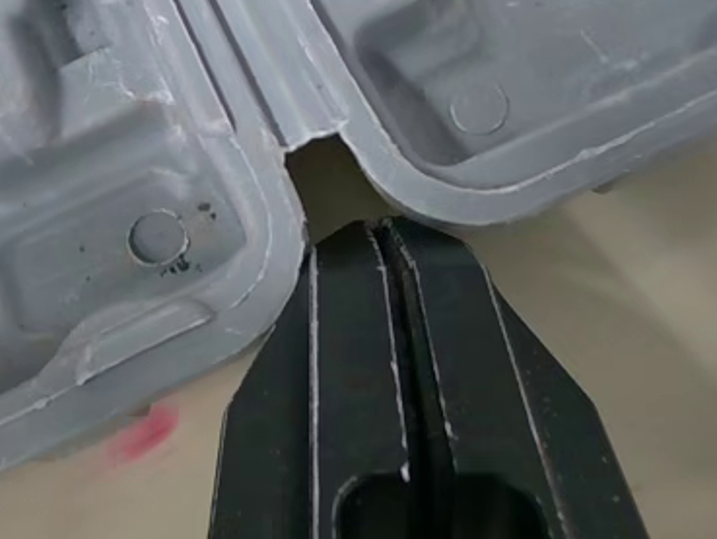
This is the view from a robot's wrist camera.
Estimate the camera's range to the point at (22, 34). Report lengths in cm. Answer: 10.3
Distance of the point at (183, 8) from the lens, in cm? Answer: 9.6
Camera distance of the point at (651, 401), in cm? Answer: 11.2
